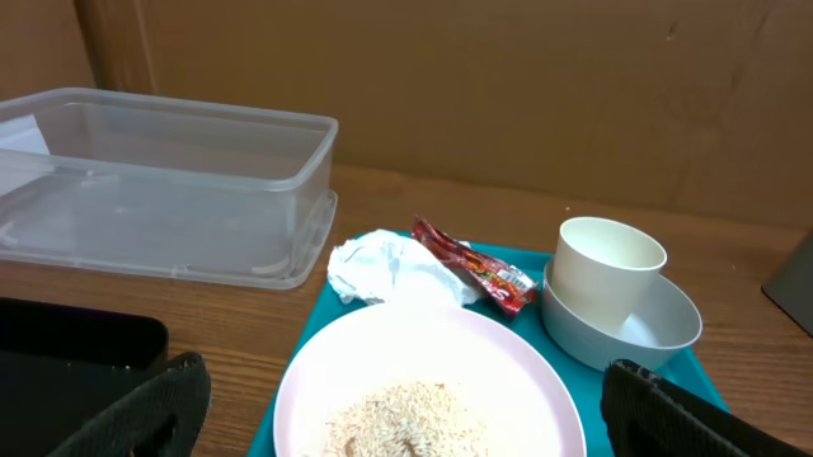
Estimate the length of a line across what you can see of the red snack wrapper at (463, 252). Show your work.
Actual span ≈ 12.7 cm
Edge pixels: (418, 217), (527, 303)
Span in the image = √((527 − 418)² + (303 − 217)²) = 139 px
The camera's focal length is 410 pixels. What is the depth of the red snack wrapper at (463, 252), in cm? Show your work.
Distance = focal length × actual span / span in the image = 410 × 12.7 / 139 = 37.5 cm
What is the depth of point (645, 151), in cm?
56.3
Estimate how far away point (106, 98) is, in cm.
44.4
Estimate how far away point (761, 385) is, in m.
0.33
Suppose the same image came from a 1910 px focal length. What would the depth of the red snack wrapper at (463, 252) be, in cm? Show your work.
Distance = focal length × actual span / span in the image = 1910 × 12.7 / 139 = 174.5 cm
